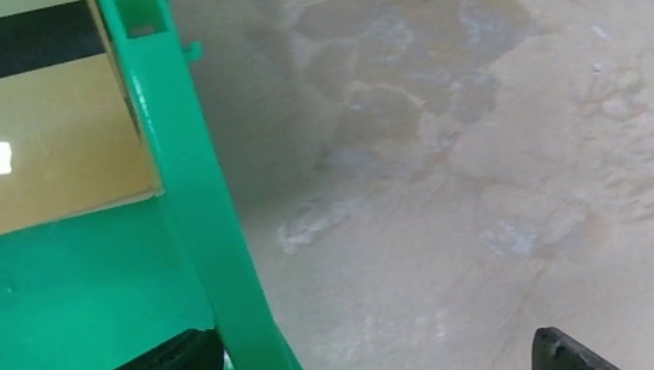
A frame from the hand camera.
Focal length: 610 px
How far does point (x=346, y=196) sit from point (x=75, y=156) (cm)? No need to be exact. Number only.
8
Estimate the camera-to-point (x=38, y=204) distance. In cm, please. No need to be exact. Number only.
16
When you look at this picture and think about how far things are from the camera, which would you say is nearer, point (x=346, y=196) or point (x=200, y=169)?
point (x=200, y=169)
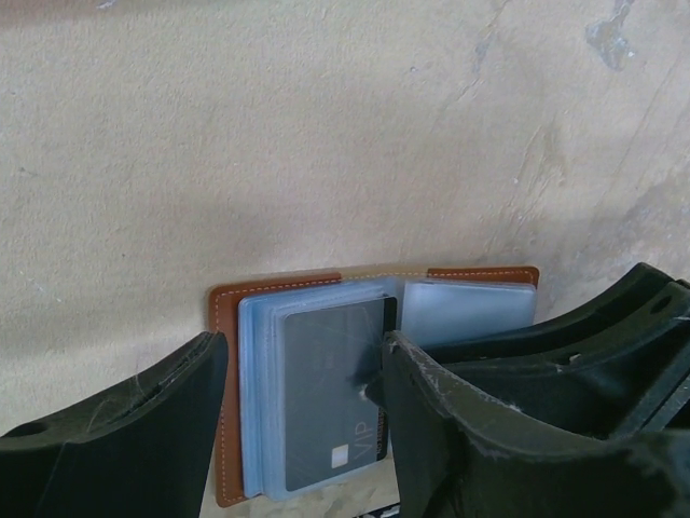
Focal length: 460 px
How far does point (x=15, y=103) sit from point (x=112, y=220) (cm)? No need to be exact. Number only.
5
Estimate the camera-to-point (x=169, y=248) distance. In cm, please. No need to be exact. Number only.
17
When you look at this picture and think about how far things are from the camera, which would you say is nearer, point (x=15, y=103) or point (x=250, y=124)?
point (x=15, y=103)
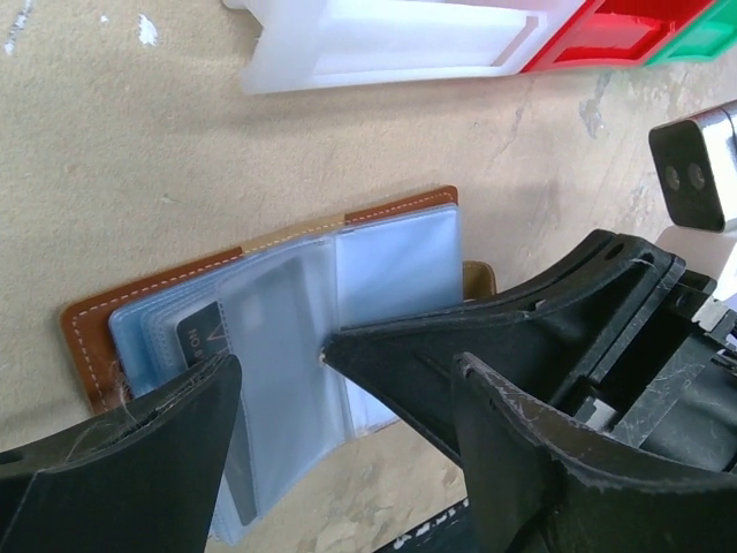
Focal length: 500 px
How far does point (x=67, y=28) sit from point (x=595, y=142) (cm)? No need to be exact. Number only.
30
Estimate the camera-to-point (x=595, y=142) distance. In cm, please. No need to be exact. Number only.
32
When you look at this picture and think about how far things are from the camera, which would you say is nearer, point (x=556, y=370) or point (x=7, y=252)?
point (x=7, y=252)
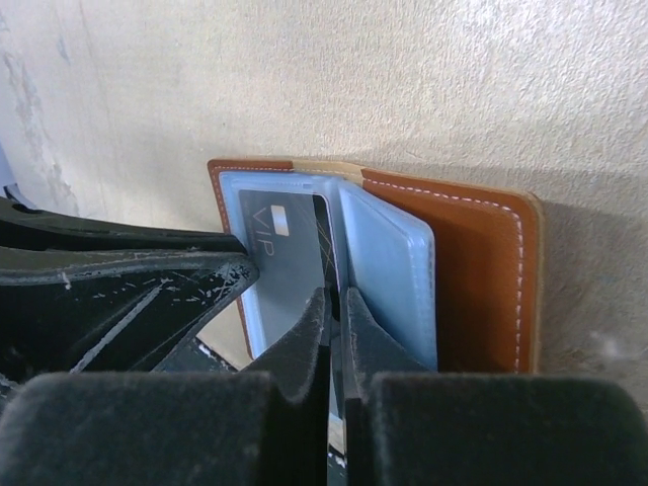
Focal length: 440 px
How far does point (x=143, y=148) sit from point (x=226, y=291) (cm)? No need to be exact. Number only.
13
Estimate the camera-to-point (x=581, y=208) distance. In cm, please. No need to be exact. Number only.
9
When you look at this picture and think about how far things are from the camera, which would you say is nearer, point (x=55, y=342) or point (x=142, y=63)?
point (x=55, y=342)
